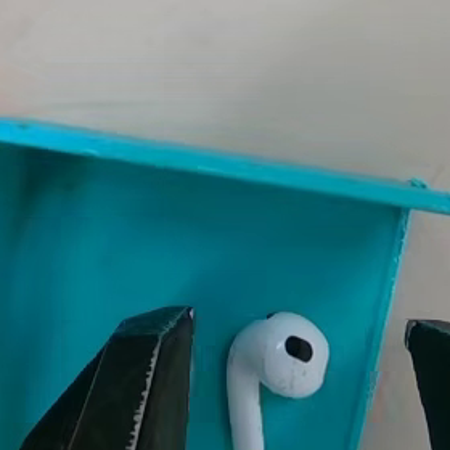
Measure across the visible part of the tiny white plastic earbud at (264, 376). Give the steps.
Actual size ~ 2.4 cm
Edge pixels: (228, 418), (311, 324)
Apparent size = sqrt((311 - 228)**2 + (418 - 324)**2) = 125 px
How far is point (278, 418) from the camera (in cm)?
12.0
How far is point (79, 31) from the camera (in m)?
0.104
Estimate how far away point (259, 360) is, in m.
0.111
